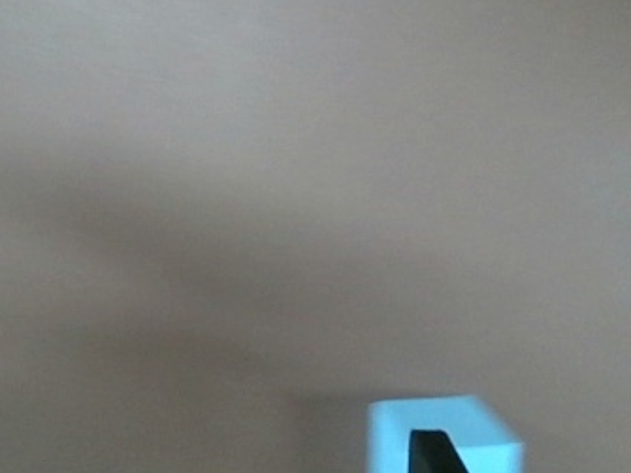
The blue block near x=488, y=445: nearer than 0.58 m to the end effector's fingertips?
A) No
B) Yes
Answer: B)
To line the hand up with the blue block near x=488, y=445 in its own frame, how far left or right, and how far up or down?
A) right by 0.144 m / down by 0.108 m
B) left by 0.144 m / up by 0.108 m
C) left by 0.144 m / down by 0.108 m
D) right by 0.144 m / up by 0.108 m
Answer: A)
